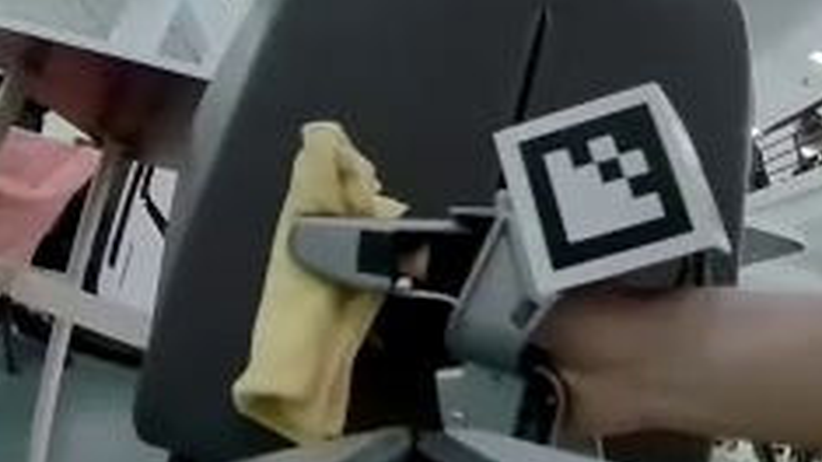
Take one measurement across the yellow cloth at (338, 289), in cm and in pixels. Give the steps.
Actual span: about 5.8 cm
Edges: (268, 270), (380, 300)
Span in pixels = sqrt((380 - 268)^2 + (300 - 270)^2) = 116 px
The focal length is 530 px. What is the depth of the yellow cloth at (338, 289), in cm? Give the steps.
Depth = focal length * actual span / span in pixels = 530 * 5.8 / 116 = 26.5 cm
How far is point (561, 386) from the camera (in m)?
0.190
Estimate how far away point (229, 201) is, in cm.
29.7
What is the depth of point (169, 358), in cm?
28.8
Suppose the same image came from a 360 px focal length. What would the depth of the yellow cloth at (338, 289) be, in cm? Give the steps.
Depth = focal length * actual span / span in pixels = 360 * 5.8 / 116 = 18.0 cm
